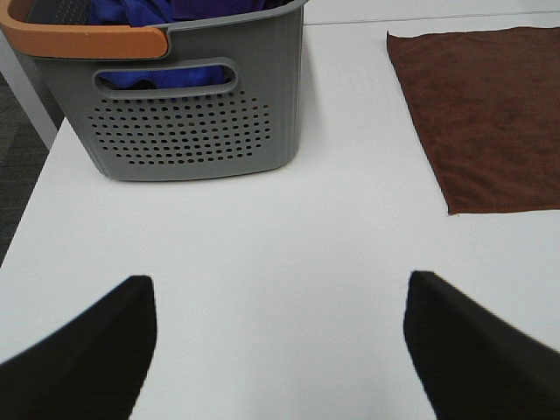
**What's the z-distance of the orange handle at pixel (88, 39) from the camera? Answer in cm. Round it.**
It's about 33 centimetres away.

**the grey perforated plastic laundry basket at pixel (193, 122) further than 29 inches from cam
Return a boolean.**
False

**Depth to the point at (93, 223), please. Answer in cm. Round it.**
It's about 45 centimetres away.

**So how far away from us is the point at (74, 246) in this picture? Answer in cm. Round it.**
Around 43 centimetres.

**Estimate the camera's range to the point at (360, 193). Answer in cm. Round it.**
That's 46 centimetres.

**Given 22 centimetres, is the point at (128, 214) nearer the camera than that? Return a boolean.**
False

